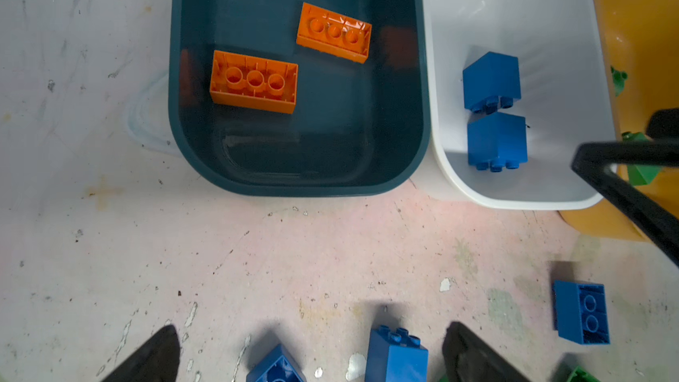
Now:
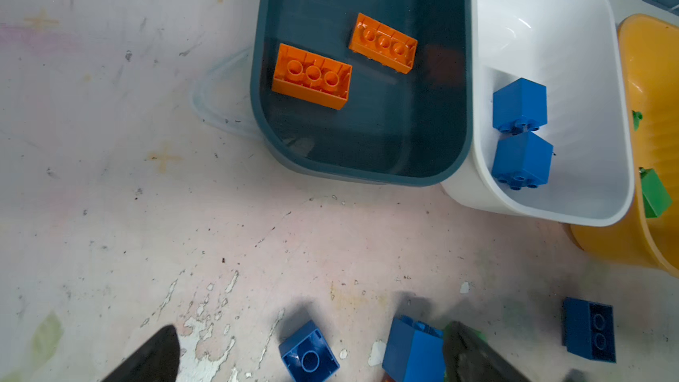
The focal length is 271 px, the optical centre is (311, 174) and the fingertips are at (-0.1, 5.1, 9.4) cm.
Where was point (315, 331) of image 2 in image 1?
[281, 358]
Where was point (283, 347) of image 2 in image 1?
[251, 377]
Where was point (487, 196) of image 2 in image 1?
[456, 191]
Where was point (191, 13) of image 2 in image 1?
[117, 28]
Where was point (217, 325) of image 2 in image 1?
[180, 361]
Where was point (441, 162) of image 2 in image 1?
[400, 163]
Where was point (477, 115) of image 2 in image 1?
[435, 105]
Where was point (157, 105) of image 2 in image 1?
[89, 136]
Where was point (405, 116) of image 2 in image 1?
[366, 110]
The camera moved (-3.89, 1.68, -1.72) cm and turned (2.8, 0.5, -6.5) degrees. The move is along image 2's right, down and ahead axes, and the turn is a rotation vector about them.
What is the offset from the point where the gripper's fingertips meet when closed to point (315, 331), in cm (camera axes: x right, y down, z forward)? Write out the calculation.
Same point in image 1: (281, 358)
Lens distortion: small
Corrected for the turn = (281, 358) rotated by (-2.8, -0.5, 6.5) degrees = (255, 373)
Shift in x = 255 - 315 = -60 px
Pixels from centre = 255 - 311 = -56 px
Depth = (focal length × move right - pixels from centre × move ahead) / shift = (271 × (-3.89) - (-56) × (-1.72)) / (-60) = (-1054.19 - 96.32) / (-60) = -1150.51 / (-60) = 19.2 cm
Right of the camera ≈ 0.3 cm
Down from the camera ≈ 10.4 cm
From the fingertips = (right, down, depth) - fingertips = (0.3, 10.4, 19.2) - (-0.1, 5.1, 9.4) = (0.4, 5.3, 9.8) cm
Between the fingers? no
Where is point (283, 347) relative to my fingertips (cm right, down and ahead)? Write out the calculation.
Same point in image 1: (251, 377)
Lens distortion: small
Corrected for the turn = (251, 377) rotated by (-2.8, -0.5, 6.5) degrees = (222, 390)
Shift in x = 222 - 283 = -61 px
Pixels from centre = 222 - 311 = -89 px
Depth = (focal length × move right - pixels from centre × move ahead) / shift = (271 × (-3.89) - (-89) × (-1.72)) / (-61) = (-1054.19 - 153.08) / (-61) = -1207.27 / (-61) = 19.8 cm
Right of the camera ≈ -2.0 cm
Down from the camera ≈ 11.8 cm
From the fingertips = (right, down, depth) - fingertips = (-2.0, 11.8, 19.8) - (-0.1, 5.1, 9.4) = (-1.9, 6.7, 10.4) cm
Between the fingers? no
